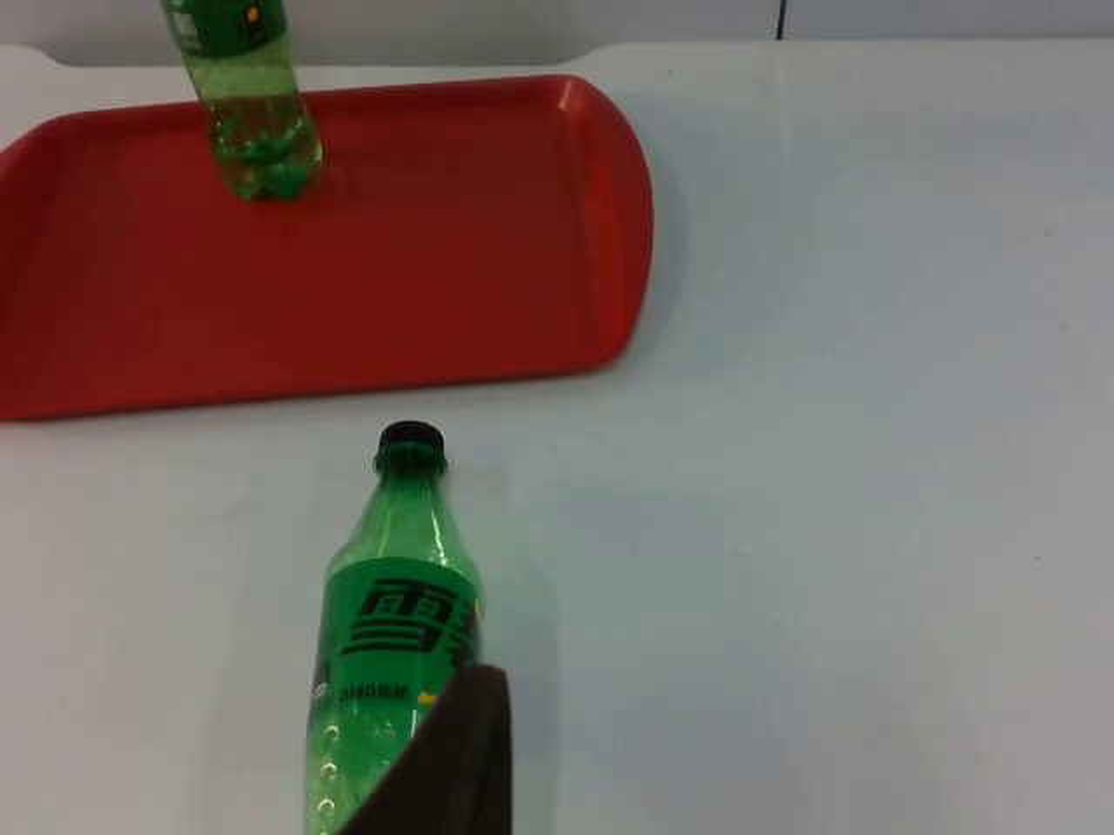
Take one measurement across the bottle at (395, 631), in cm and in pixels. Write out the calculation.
True size ≈ 5.8 cm
Edge pixels: (320, 622), (477, 642)
Apparent size = sqrt((477 - 320)^2 + (642 - 622)^2) = 158 px
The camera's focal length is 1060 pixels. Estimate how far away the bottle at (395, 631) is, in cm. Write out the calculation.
Distance = focal length * true size / apparent size = 1060 * 5.8 / 158 = 38.9 cm
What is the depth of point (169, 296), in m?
0.577
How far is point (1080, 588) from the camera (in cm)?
43.9
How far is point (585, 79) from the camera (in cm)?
70.1
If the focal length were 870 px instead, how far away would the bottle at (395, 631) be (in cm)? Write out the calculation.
Distance = focal length * true size / apparent size = 870 * 5.8 / 158 = 31.9 cm
